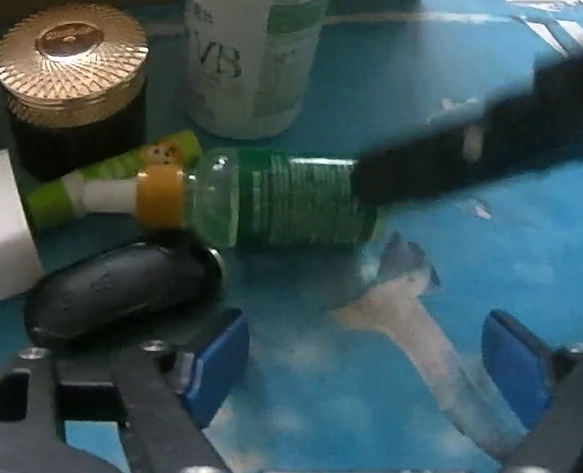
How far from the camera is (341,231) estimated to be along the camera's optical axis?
0.584ft

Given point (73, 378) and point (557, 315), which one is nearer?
point (73, 378)

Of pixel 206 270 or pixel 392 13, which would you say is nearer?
pixel 206 270

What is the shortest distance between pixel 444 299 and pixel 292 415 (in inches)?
2.86

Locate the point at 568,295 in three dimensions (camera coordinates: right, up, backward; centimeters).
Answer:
(11.3, -2.6, -20.7)

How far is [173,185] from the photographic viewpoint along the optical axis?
0.172 m

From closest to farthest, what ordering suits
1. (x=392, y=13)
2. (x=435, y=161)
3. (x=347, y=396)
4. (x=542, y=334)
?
1. (x=435, y=161)
2. (x=347, y=396)
3. (x=542, y=334)
4. (x=392, y=13)

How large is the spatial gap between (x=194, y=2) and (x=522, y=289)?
0.166 metres

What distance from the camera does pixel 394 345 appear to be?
0.599ft

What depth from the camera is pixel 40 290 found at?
0.501ft

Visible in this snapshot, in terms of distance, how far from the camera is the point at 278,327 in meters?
0.179

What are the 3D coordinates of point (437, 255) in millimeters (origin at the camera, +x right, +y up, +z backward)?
(56, -8, -208)

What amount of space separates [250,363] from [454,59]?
0.214 metres

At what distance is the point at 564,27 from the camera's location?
0.362 meters

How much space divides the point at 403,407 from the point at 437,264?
0.200 feet

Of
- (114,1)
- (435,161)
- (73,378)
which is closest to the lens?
(73,378)

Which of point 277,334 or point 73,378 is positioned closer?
point 73,378

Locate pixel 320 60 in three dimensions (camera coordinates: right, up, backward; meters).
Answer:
(0.014, 0.088, -0.268)

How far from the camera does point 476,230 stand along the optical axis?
0.722 feet

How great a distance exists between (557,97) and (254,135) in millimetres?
145

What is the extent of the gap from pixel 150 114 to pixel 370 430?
151 millimetres

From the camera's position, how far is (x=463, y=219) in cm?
22.3

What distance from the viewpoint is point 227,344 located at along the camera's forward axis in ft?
0.398
